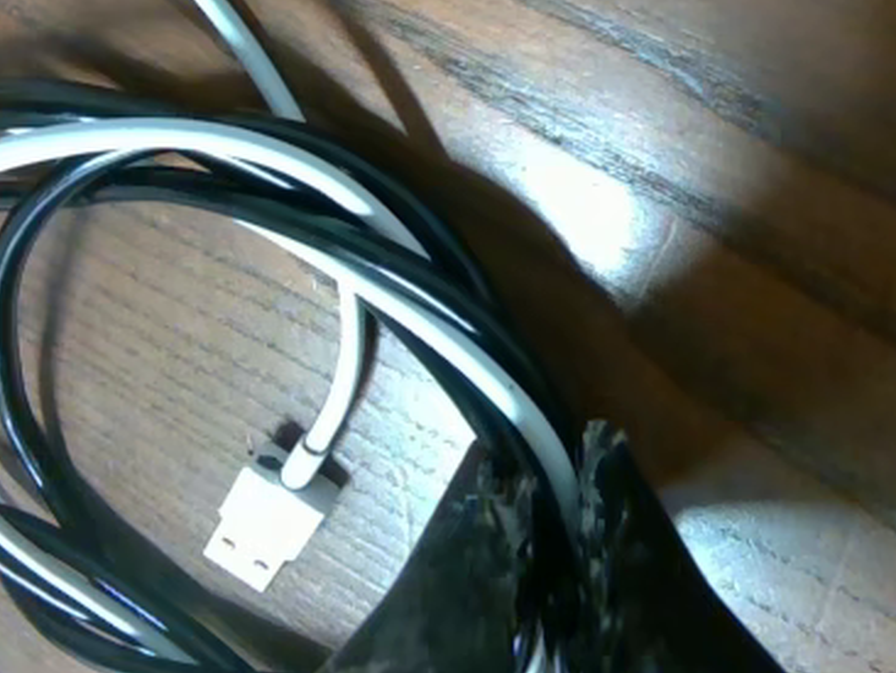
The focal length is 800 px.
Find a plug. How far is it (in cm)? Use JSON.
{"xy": [270, 515], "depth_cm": 12.3}
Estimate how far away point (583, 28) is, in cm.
7.9
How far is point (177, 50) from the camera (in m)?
0.099
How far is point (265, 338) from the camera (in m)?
0.112
